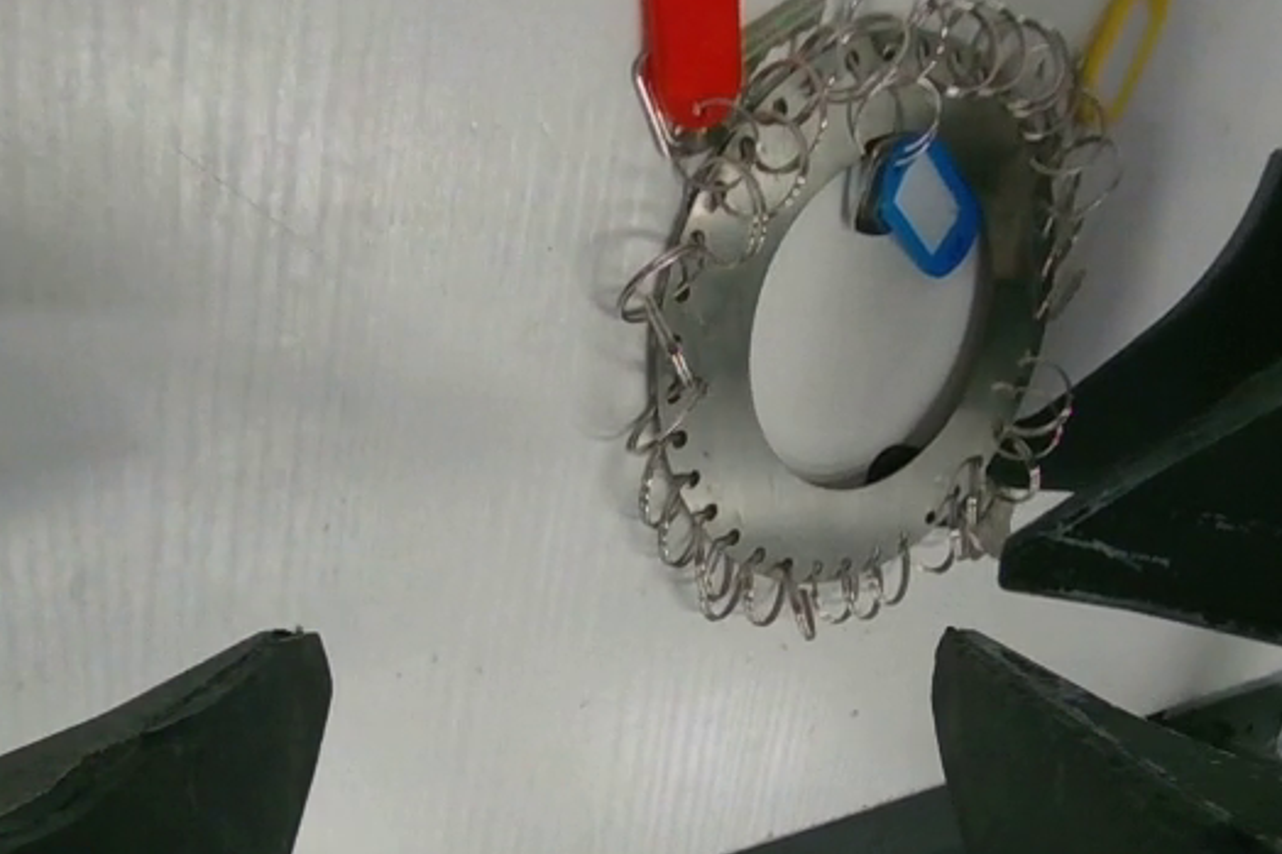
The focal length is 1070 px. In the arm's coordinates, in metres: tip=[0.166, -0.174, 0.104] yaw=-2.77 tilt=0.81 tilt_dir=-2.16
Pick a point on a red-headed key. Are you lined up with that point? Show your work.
Red-headed key: at (708, 6)
Spot straight below the gripper: (373, 482)
Gap right in the picture ≈ 0.079 m
Gap up in the picture ≈ 0.085 m
Picture right, in the arm's axes = (cos(yaw), sin(yaw)) = (cos(-2.77), sin(-2.77)) = (-0.932, -0.363)
Picture up, in the arm's axes = (-sin(yaw), cos(yaw)) = (0.363, -0.932)
Move = gap right × picture right + gap up × picture up = 0.079 × (-0.932, -0.363) + 0.085 × (0.363, -0.932) = (-0.043, -0.108) m
Goal = tip + move = (0.166, -0.174) + (-0.043, -0.108) = (0.123, -0.282) m
Length of the move = √((-0.043)² + (-0.108)²) = 0.116 m
Lined up (within 0.02 m)? 0.116 ≥ 0.02, so no
